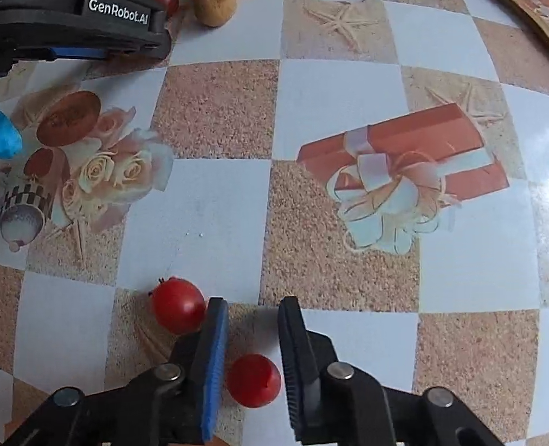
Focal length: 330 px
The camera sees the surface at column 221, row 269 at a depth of 0.137 metres.
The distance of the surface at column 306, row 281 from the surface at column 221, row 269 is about 0.035 metres.
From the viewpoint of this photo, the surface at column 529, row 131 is 0.142 metres away.
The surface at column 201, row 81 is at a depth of 0.168 metres.
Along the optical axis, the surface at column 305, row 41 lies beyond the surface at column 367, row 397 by 0.106 metres.
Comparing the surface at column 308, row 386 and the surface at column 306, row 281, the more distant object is the surface at column 306, row 281.
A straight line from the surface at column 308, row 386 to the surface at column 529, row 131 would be 0.178 metres long.
